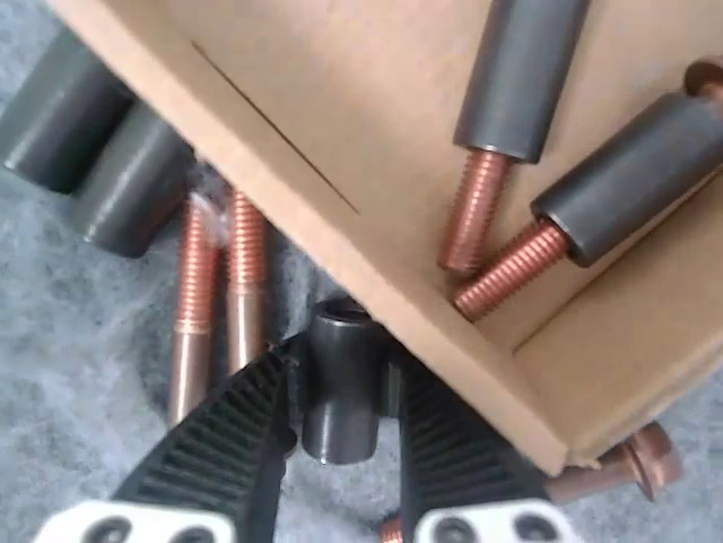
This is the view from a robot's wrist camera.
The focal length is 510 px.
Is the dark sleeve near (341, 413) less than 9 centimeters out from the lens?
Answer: no
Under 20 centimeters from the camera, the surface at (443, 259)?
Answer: yes
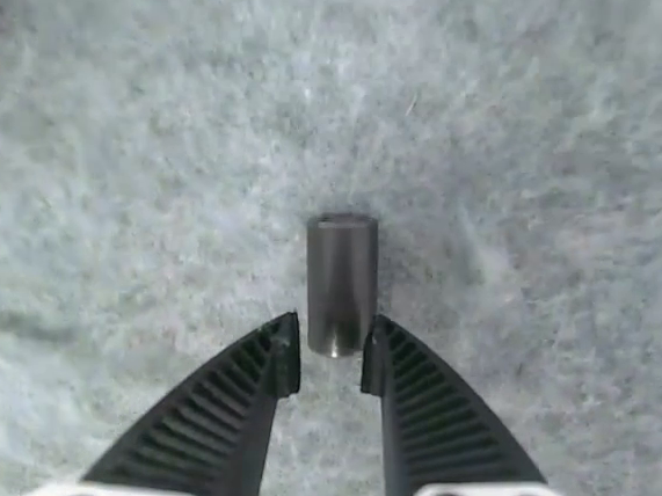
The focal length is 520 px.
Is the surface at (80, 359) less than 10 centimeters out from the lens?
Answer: no
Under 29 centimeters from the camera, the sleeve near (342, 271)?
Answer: yes
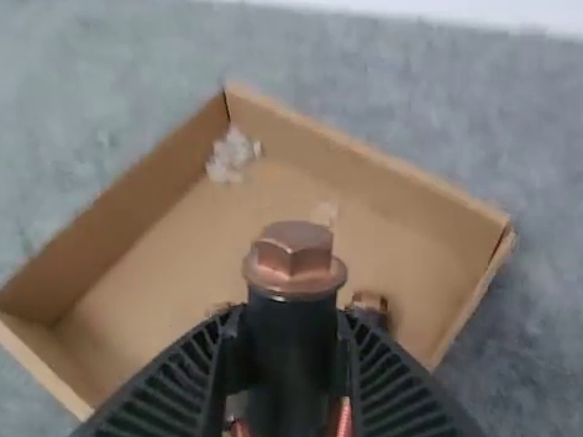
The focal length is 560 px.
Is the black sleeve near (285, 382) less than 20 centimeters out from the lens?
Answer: yes
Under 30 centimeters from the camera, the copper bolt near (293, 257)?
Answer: yes
